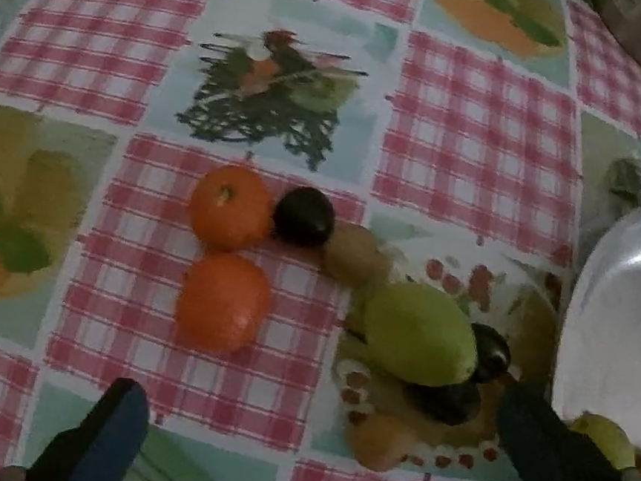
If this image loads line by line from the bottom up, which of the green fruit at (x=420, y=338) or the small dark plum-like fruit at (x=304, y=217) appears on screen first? the green fruit
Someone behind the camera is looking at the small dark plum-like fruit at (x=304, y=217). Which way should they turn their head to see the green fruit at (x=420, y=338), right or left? right
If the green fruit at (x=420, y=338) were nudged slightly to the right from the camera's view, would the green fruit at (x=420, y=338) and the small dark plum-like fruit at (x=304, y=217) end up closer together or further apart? further apart
